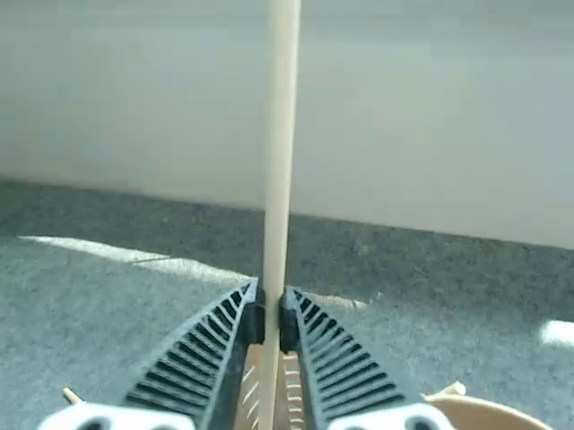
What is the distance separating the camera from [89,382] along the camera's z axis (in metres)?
0.322

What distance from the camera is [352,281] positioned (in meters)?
0.390

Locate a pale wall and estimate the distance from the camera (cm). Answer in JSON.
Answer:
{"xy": [430, 108], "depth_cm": 35.4}

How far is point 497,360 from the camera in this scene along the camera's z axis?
1.060 ft

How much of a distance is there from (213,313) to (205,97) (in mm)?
334

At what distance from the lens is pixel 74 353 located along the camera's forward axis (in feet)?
1.126

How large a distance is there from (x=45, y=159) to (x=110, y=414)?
0.544 m

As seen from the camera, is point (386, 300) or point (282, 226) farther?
point (386, 300)

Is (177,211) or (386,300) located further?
(177,211)

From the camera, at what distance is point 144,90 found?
0.415m

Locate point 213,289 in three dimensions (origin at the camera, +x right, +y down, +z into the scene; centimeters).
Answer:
(-8.1, 7.1, 38.9)

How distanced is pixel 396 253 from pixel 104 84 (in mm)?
350

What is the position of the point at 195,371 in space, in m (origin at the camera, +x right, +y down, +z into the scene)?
(-0.022, 0.035, 0.090)

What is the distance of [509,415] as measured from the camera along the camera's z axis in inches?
4.60

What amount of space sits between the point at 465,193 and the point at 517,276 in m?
0.092

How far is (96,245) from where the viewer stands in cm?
44.4

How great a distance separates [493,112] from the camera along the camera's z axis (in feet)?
1.123

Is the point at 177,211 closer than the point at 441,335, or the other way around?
the point at 441,335
